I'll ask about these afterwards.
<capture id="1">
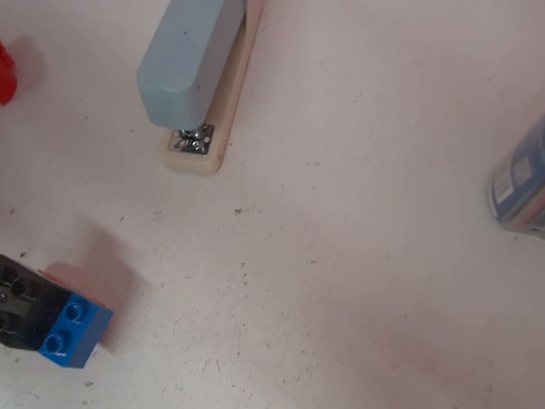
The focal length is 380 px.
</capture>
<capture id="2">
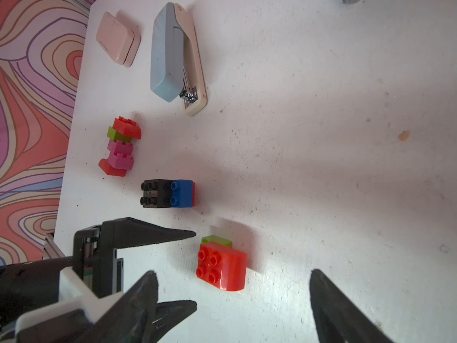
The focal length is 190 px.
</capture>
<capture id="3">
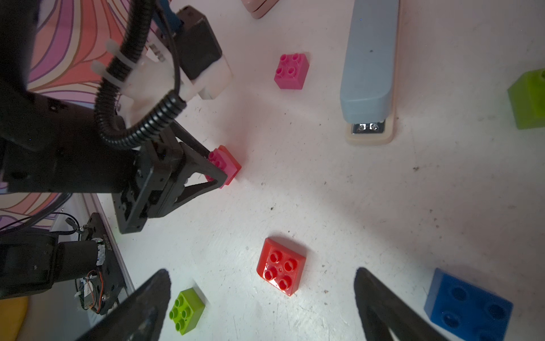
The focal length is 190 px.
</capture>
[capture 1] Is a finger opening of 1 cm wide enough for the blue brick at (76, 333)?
No

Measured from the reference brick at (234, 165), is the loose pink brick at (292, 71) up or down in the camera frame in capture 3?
Up

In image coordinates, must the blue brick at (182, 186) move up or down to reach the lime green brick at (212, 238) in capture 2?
Down

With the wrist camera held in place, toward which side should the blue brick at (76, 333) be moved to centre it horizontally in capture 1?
Right

